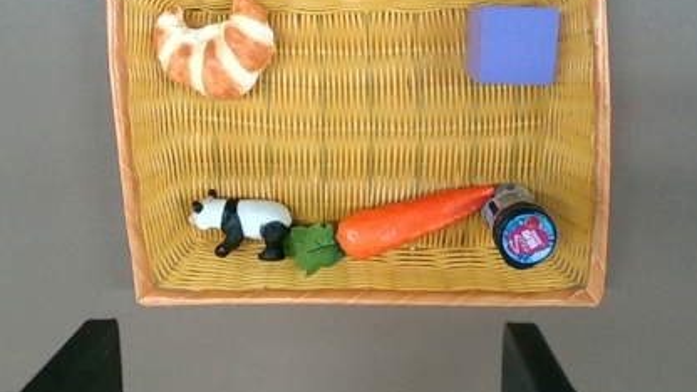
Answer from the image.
Prompt: By how much, and which way, is the yellow tray at (364, 116) off to the side of the gripper? Use a full sentence.
Response: Laterally, the yellow tray at (364, 116) lies away from the gripper tips by 20 mm to the right.

Prompt: Sideways distance, fingertips to the croissant-like toy at (218, 59)? Use a full sentence.
Response: Measured sideways from the fingers, the position of the croissant-like toy at (218, 59) is 99 mm to the left.

Prompt: am i left of the black-and-white toy at (243, 218)
Response: no

Prompt: Teleop question: on the wrist feed, do I drive up or down to aim at the croissant-like toy at (218, 59)? Use a full sentence.
Response: For the jaws to point directly at the croissant-like toy at (218, 59), the camera frame direction is up.

